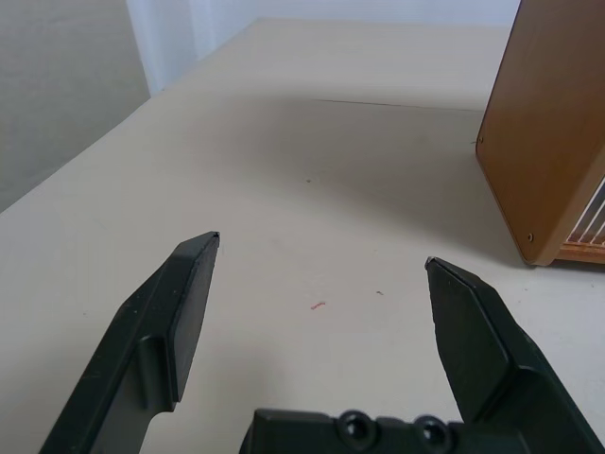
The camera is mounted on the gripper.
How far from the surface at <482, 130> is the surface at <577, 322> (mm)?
174 millimetres
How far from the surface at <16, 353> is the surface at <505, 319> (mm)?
204 millimetres
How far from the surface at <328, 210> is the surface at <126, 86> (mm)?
578 millimetres
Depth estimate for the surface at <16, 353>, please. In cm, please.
17 centimetres
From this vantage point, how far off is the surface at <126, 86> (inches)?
26 inches
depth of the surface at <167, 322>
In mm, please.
68 millimetres
